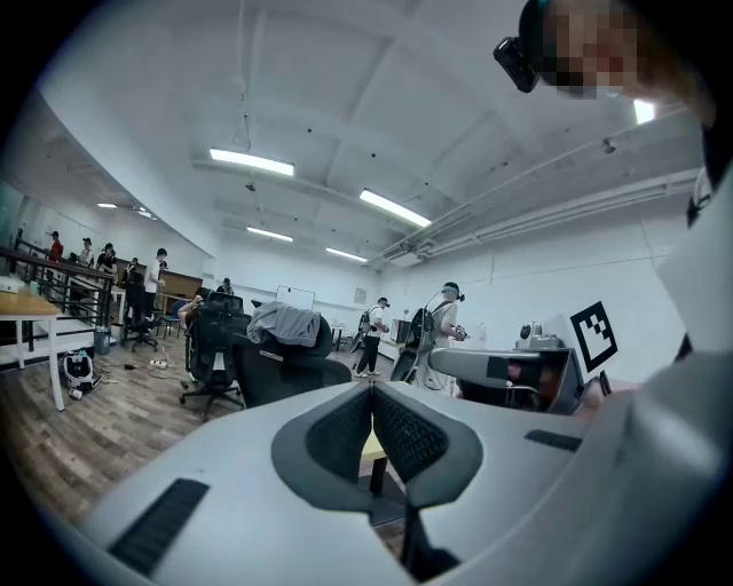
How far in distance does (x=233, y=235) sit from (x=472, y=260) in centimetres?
669.8

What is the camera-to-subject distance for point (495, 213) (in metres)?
2.63

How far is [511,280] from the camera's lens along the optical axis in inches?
98.93

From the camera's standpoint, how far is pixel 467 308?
322.1 centimetres

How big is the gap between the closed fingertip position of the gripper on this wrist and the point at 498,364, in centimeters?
10.9

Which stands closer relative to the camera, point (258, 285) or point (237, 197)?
point (237, 197)

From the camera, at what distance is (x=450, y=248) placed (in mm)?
3463

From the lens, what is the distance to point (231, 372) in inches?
51.96

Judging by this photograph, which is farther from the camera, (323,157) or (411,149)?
(323,157)

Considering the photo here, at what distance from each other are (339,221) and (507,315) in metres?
4.40

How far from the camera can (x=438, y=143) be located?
2.06 meters

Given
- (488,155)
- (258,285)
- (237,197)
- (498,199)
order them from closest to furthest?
(488,155) < (498,199) < (237,197) < (258,285)

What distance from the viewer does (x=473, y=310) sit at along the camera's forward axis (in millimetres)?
3099

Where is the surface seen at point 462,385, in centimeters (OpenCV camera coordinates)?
(10.6, 10.1, 16.7)

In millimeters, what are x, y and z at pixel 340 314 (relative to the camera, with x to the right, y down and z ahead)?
(-908, 657, 5800)

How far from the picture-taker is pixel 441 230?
3.53 m

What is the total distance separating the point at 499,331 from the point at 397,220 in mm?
3202

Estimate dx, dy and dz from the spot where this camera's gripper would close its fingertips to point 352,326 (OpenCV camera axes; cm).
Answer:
(-53.4, 104.7, 575.8)

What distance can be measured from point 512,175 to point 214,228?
279.26 inches

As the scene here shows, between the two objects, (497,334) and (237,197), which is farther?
(237,197)

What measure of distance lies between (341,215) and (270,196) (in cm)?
184.8

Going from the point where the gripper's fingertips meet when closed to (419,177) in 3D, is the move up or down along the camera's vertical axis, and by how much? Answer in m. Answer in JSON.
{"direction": "up", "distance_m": 2.228}

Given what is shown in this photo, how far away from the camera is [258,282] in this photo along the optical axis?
16.115ft

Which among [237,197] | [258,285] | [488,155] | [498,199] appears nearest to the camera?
[488,155]

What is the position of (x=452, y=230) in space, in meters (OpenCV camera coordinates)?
(1.897, -1.432, 3.483)

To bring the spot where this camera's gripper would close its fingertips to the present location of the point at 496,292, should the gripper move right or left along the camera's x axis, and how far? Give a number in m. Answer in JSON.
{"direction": "right", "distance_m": 2.347}

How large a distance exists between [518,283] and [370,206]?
3296 mm
